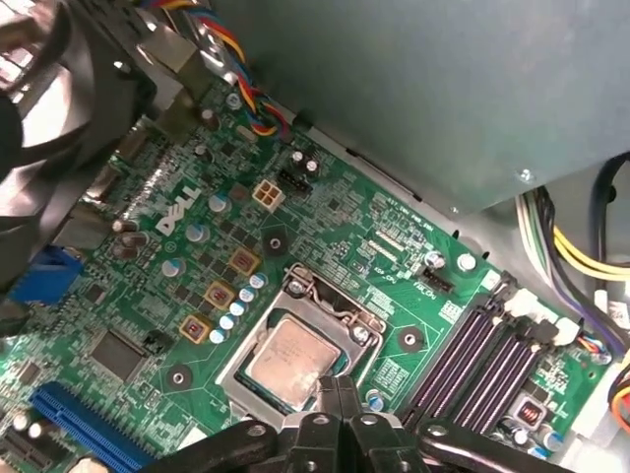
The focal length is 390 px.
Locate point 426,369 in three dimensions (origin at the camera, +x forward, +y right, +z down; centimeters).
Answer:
(17.3, 4.9, 5.7)

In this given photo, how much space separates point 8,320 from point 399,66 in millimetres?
187

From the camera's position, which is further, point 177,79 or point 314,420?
point 177,79

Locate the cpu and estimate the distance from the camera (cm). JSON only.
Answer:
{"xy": [286, 358], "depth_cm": 16.9}

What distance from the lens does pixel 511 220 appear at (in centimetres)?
18.7

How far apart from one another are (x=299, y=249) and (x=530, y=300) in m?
0.099

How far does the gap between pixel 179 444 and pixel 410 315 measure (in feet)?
0.390

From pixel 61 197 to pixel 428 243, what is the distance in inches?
5.78

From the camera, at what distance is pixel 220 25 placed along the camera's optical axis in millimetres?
108

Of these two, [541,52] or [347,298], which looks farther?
[347,298]

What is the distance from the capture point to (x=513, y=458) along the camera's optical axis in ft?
0.300

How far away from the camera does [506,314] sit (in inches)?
6.59

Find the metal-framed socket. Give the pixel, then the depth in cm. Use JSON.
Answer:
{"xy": [330, 296], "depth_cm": 17.6}

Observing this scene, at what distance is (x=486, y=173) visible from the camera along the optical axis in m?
0.126

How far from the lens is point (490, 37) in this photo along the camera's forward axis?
0.077 meters

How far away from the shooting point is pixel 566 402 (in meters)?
0.173

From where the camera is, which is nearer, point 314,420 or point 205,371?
point 314,420

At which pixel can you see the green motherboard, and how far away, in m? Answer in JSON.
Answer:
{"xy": [148, 296], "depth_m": 0.178}

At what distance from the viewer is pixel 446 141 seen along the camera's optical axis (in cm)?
12.4

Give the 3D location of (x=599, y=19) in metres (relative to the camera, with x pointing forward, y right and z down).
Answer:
(0.060, 0.044, -0.035)
